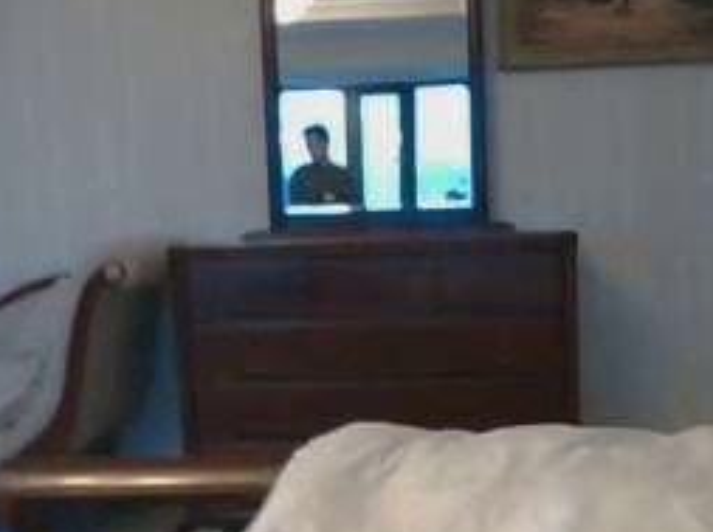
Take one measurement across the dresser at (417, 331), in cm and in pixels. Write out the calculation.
True span ≈ 111.7 cm
Endpoints: (180, 353), (573, 318)
Apparent span = √((573 - 180)² + (353 - 318)²) = 395 px
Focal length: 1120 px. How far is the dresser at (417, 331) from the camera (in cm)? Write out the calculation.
Distance = focal length × true span / apparent span = 1120 × 111.7 / 395 = 316.7 cm
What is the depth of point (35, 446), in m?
2.99
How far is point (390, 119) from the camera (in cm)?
351.1
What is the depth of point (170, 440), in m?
3.56
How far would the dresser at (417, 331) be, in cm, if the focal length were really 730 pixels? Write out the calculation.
Distance = focal length × true span / apparent span = 730 × 111.7 / 395 = 206.4 cm
